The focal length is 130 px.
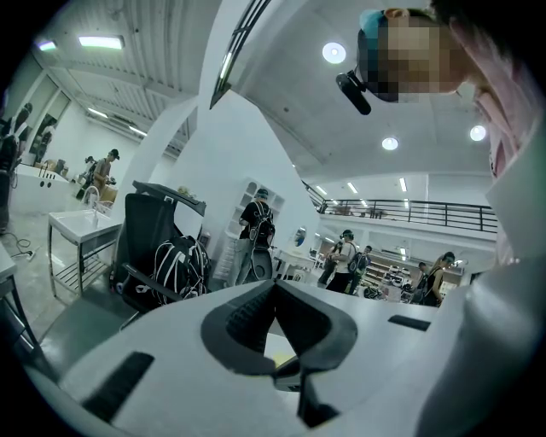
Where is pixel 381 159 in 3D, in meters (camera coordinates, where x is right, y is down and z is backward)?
(4.664, -2.481, -4.251)

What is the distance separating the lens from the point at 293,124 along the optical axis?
499.3 centimetres

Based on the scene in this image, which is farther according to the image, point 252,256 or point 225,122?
point 225,122

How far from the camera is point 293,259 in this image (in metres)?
2.92

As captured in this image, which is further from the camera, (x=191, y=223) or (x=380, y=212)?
(x=380, y=212)

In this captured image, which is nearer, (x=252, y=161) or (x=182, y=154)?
(x=182, y=154)

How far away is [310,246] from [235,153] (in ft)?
10.45

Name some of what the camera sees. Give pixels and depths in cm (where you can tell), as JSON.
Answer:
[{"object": "black chair", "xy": [148, 231]}, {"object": "backpack", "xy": [179, 265], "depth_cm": 51.9}]

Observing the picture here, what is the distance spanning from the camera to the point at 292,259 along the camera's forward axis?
9.531 feet

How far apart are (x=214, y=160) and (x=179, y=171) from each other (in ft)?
2.17

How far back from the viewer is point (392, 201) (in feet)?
13.67

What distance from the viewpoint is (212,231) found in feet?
7.50

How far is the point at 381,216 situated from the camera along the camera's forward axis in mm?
4377

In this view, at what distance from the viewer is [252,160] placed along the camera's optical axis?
2.54 metres

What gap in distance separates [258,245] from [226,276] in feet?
2.95

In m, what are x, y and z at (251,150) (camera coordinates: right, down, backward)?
(-0.458, -1.404, -2.519)

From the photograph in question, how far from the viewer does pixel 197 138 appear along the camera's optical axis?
198.0 centimetres

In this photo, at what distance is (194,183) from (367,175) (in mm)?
6740
